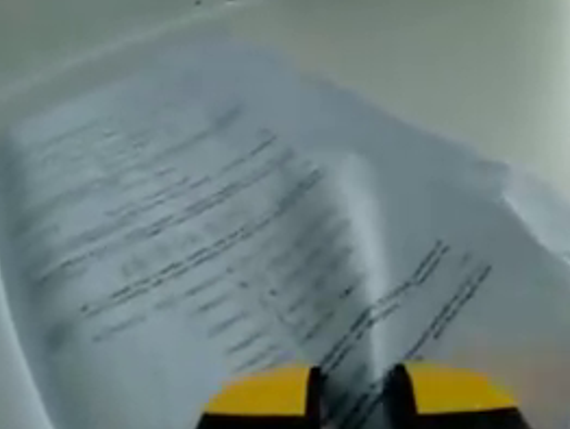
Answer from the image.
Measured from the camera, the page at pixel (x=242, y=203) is 18cm away.
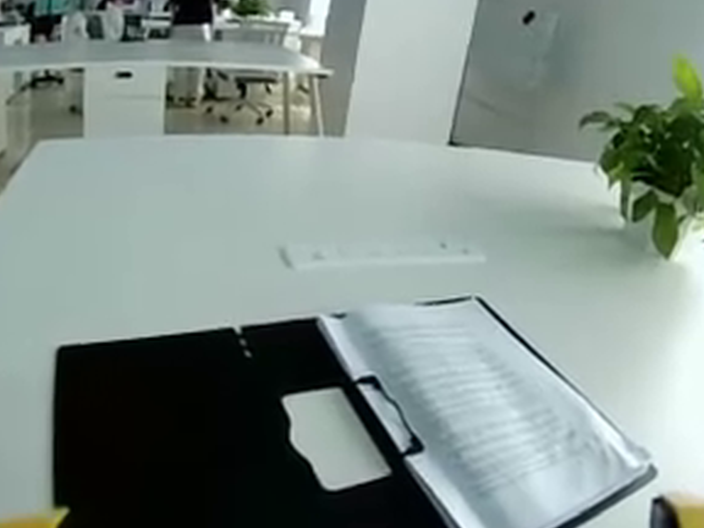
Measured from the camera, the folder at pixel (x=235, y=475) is 35cm away.
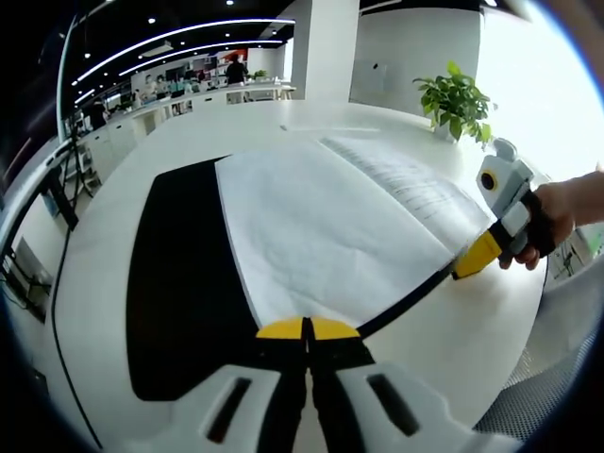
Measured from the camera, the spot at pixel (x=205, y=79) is 330cm away.
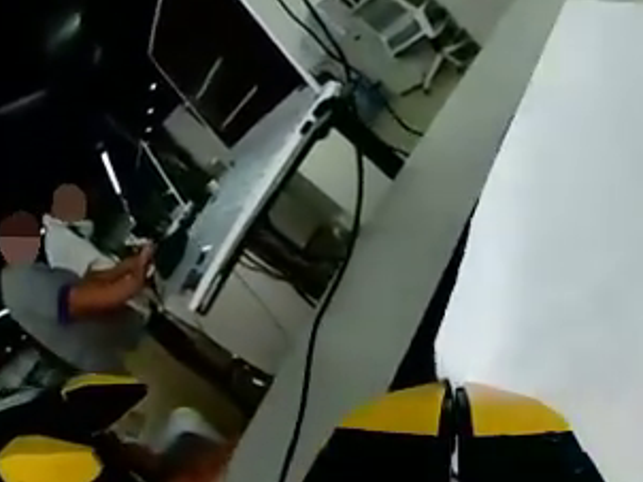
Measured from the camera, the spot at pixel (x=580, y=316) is 16cm away.
